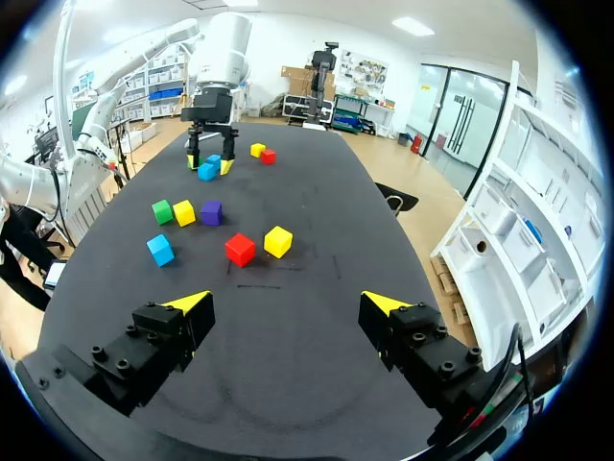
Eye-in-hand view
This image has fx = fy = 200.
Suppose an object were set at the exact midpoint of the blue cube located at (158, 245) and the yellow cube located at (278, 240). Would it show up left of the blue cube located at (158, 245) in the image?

no

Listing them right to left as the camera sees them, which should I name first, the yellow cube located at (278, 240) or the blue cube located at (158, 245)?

the yellow cube

